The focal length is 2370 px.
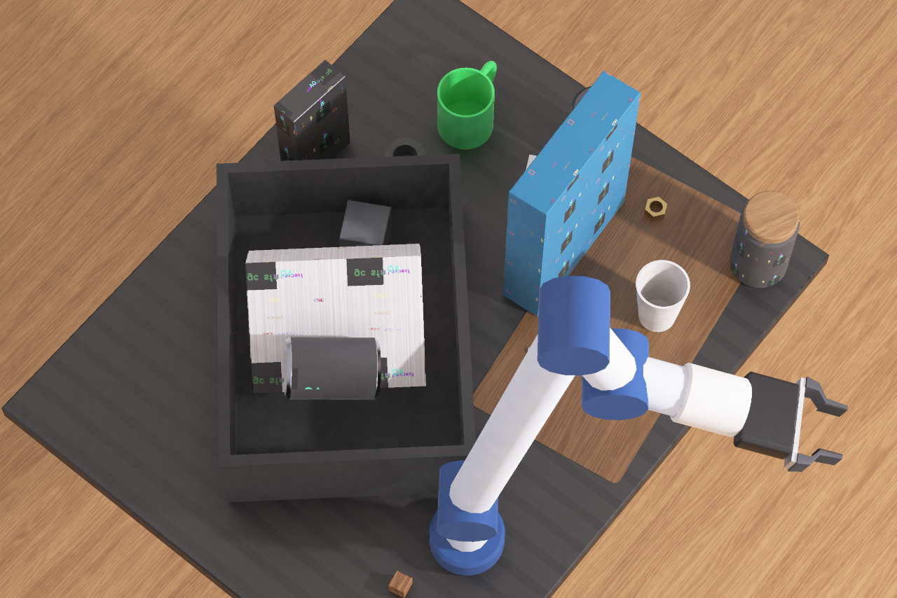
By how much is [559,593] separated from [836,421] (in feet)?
1.760

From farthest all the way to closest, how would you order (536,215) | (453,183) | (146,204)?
(146,204) > (453,183) > (536,215)

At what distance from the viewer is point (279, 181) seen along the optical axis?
9.673 ft

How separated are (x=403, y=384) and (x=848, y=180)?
54.64 inches

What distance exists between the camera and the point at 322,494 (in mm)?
2855

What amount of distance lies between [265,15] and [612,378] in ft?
6.289

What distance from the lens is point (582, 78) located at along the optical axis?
160.98 inches

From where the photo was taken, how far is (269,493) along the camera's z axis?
2.844 meters

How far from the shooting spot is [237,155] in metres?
4.023

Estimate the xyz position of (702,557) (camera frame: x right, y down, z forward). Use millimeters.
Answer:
(398, 405, 3721)

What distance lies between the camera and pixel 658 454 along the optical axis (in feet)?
9.492

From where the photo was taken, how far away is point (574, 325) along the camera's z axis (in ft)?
7.338

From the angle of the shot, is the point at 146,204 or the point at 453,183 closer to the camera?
the point at 453,183

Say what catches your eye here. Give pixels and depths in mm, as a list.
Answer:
- jar (764,239): 2867 mm

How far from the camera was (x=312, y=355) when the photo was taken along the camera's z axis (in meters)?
2.778

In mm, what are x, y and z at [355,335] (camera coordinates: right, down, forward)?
(-111, 43, 2849)

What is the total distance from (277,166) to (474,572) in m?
0.556
